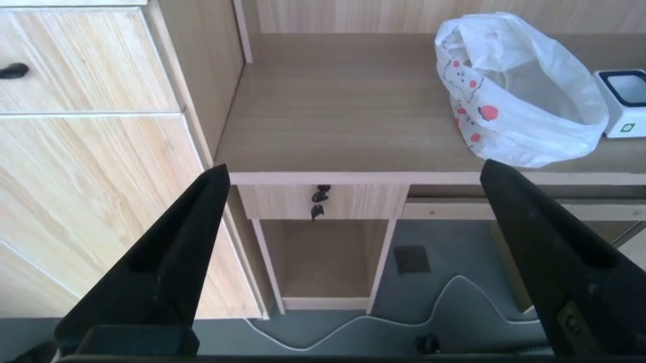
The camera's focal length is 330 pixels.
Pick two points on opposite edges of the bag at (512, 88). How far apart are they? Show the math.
Physical size ≈ 24.3 cm
Edges: (453, 109), (583, 65)
Size in the image = √((583 − 453)² + (109 − 65)²) = 137 px
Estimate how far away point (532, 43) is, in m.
0.60
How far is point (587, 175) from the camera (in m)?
0.52
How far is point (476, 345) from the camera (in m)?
1.00
